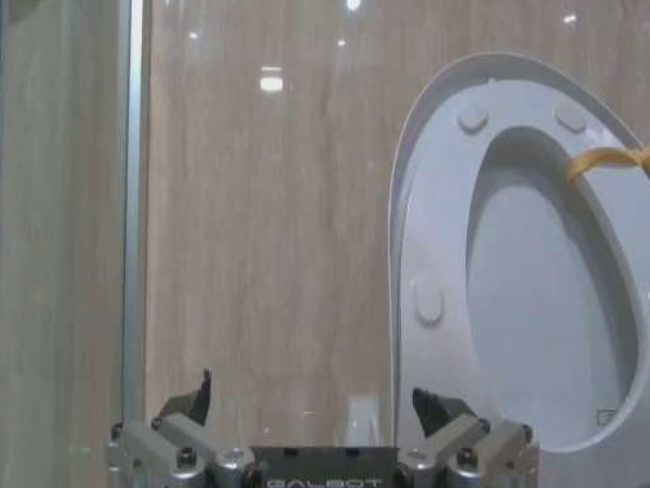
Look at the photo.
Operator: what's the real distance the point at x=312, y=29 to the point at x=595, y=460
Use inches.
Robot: 28.3 inches.
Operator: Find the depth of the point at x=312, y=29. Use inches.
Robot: 34.1 inches.
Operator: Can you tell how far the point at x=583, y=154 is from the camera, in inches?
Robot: 22.2 inches.
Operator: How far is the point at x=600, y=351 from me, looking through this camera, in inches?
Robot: 21.6 inches.
